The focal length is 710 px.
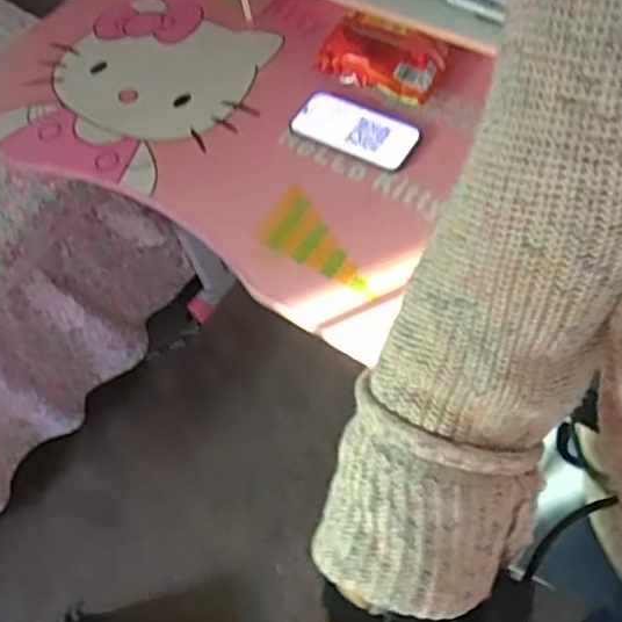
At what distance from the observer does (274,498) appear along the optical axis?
131.5 centimetres

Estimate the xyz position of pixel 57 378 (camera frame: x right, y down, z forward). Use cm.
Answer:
(-44.1, 11.8, 128.6)

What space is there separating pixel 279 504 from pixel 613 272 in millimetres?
1141

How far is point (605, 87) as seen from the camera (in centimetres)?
20.0

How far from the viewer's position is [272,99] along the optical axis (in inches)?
37.24

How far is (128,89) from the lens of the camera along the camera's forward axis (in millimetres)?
998

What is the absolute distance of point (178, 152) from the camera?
0.93 metres

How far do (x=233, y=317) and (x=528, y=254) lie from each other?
1.31m

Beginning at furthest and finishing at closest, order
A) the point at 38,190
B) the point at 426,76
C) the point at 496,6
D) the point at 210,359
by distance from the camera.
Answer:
the point at 210,359
the point at 38,190
the point at 426,76
the point at 496,6

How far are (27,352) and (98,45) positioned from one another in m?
0.50

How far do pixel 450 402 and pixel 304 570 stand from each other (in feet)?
3.32

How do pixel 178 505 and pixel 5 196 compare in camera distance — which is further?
pixel 178 505

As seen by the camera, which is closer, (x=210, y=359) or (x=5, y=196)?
(x=5, y=196)

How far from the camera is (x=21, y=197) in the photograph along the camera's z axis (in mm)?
1109

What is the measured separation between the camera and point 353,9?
942 mm

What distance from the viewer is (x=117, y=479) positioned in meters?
1.34

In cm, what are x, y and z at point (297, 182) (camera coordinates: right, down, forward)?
(-1.6, -15.6, 87.1)

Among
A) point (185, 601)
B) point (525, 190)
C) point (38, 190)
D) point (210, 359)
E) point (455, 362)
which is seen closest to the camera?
point (525, 190)

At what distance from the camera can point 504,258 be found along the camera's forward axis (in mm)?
251

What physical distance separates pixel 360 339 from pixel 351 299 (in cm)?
4.7

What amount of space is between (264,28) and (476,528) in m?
0.89

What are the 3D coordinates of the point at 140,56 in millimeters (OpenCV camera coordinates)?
(-244, -368, 1042)
